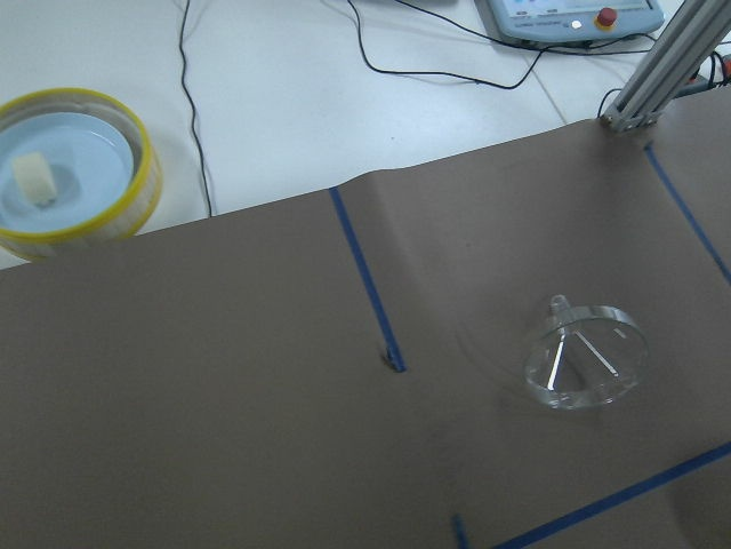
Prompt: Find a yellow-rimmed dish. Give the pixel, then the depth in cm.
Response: column 69, row 172, 60.0 cm

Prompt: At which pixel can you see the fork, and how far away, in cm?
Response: The camera can't see the fork from here.

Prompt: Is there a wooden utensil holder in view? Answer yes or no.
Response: No

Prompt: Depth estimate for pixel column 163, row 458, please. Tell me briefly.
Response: 47.3 cm, roughly.

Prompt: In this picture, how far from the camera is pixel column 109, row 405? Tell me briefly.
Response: Around 48.9 cm.

